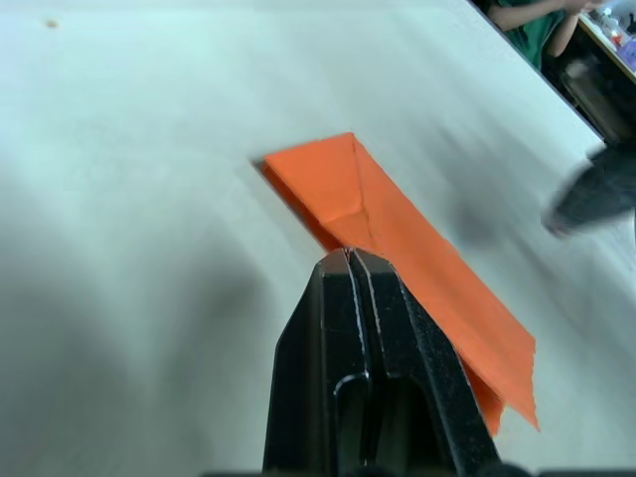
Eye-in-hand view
Check: the point at (154,373) nearer than 69 millimeters to camera?
nope

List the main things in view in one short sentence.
A folded orange item, a black gripper, a pale tabletop, a blurry dark object at the right and part of a person in green can be seen.

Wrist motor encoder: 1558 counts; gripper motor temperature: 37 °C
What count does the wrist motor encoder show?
1558 counts

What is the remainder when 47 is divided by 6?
The remainder is 5

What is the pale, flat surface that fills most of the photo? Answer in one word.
Table

I'd like to know the distance between the paper at pixel (343,189) and the point at (44,68). In mm, please.
roughly 109 millimeters

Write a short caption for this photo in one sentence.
A black gripper reaches over a folded orange item on a pale tabletop.

Say the depth of the point at (494,405). In mm, please.
roughly 143 millimeters

Taking depth into account, what's the distance between the point at (538,448) and the point at (239,284), in mm?
roughly 124 millimeters

